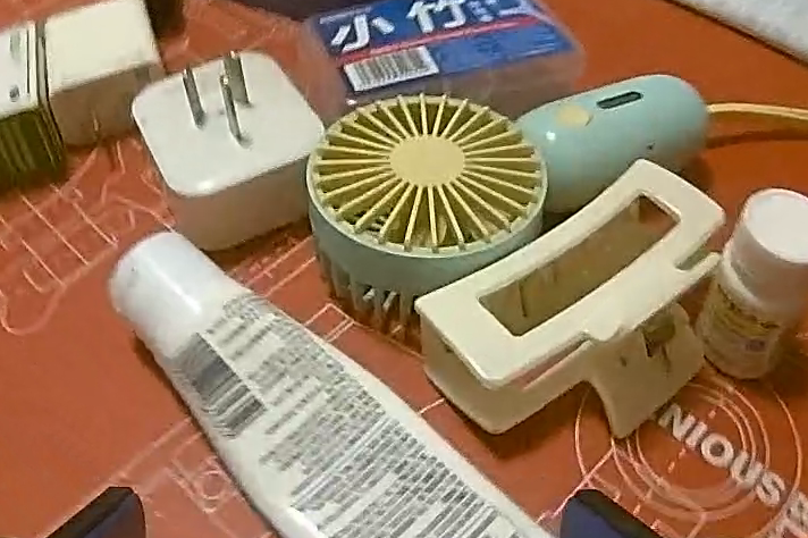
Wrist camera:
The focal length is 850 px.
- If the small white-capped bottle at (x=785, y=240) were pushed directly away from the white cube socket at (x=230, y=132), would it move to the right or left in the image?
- Right.
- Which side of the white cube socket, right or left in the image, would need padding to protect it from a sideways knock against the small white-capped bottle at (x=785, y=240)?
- Right.
